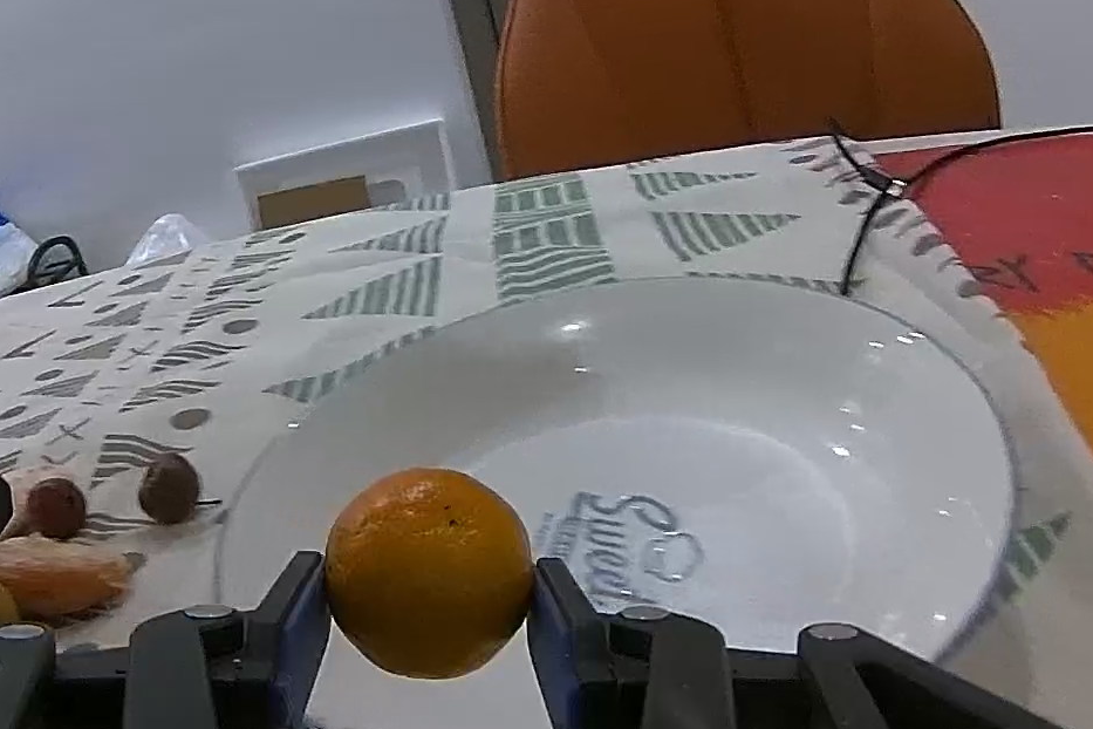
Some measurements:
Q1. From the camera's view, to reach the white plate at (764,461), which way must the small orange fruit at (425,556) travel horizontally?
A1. right

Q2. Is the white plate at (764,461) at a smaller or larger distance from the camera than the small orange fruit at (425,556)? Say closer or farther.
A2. farther

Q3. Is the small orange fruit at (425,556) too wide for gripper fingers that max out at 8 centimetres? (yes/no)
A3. no

